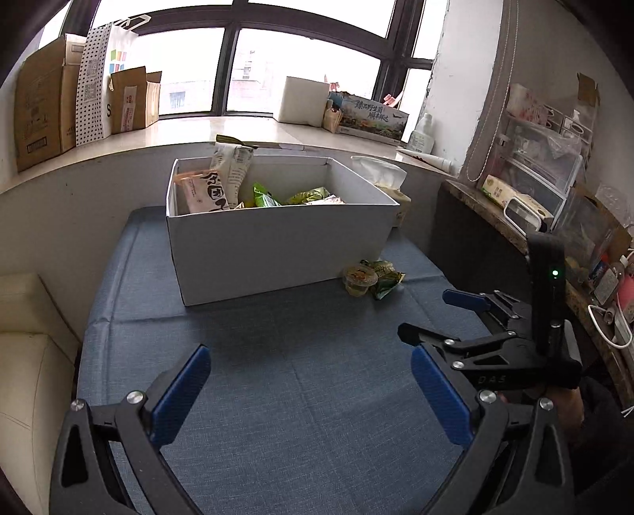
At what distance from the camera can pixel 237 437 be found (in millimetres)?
169

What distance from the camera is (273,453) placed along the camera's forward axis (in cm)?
16.5

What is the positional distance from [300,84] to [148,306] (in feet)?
2.639

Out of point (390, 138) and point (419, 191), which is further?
point (390, 138)

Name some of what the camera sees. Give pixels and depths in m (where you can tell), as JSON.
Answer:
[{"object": "paper bag", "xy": [101, 79]}, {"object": "white box", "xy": [277, 253], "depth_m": 0.271}, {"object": "clear jelly cup", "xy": [359, 279]}, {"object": "cluttered side counter", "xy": [555, 221]}, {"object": "cream cushion", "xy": [28, 356]}, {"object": "tissue pack", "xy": [386, 178], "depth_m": 0.468}]

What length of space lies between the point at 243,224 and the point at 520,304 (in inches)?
11.79

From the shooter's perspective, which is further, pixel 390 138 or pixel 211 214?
pixel 390 138

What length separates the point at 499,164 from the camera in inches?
24.09

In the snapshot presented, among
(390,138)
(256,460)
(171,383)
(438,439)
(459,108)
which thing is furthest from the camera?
(390,138)

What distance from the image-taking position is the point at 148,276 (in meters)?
0.280

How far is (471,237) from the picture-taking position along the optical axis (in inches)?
36.46

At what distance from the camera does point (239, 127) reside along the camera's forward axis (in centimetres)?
55.3

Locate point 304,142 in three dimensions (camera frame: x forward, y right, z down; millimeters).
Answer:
(488, -19, -296)

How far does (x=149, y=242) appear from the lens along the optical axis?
1.088 feet

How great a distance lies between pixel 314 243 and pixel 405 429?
0.761 ft

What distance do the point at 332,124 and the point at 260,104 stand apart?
370 mm

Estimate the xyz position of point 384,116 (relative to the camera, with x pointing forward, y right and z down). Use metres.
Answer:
(0.744, 0.269, -0.591)

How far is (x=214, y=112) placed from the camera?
74.6 centimetres
